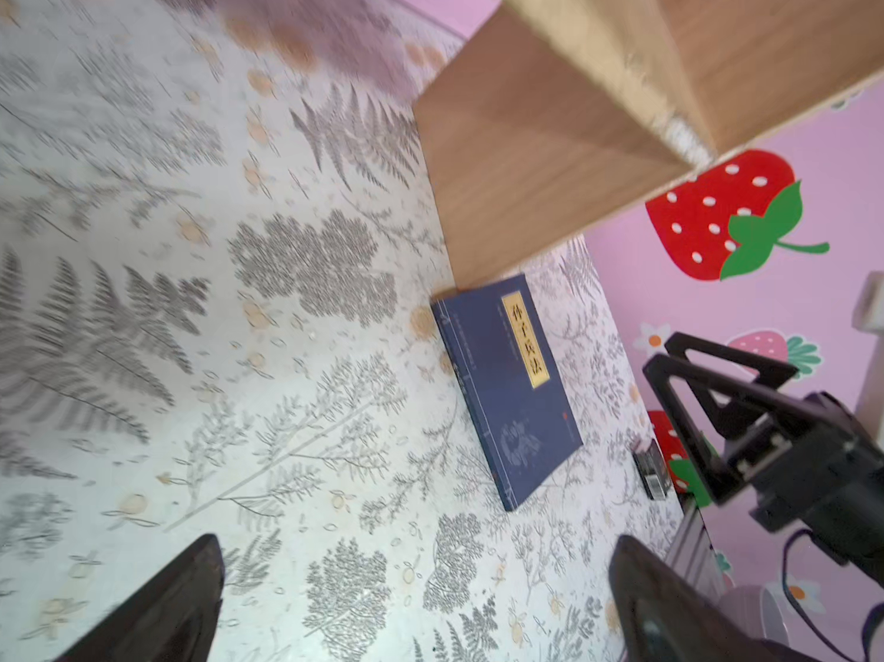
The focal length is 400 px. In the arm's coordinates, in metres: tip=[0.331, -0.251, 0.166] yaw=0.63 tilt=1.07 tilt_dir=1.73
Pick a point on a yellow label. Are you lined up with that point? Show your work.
Yellow label: at (515, 306)
Going straight down, the gripper lands at: (220, 545)
Error right in the picture ≈ 0.240 m
Error up in the picture ≈ 0.199 m
Picture right, in the arm's axes = (cos(yaw), sin(yaw)) = (cos(0.63), sin(0.63)) = (0.808, 0.589)
Picture up, in the arm's axes = (-sin(yaw), cos(yaw)) = (-0.589, 0.808)
Move = error right · picture right + error up · picture up = 0.240 · (0.808, 0.589) + 0.199 · (-0.589, 0.808) = (0.077, 0.302) m
Goal = tip + move = (0.331, -0.251) + (0.077, 0.302) = (0.408, 0.051) m
Distance to move = √(0.077² + 0.302²) = 0.312 m
Lined up (within 0.02 m)? 0.312 ≥ 0.02, so no
